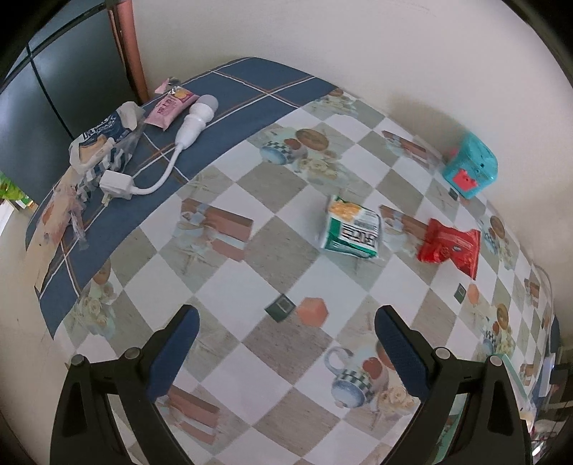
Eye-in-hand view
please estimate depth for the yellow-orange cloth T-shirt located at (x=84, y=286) no yellow-orange cloth T-shirt in this image
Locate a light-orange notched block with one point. not in this picture
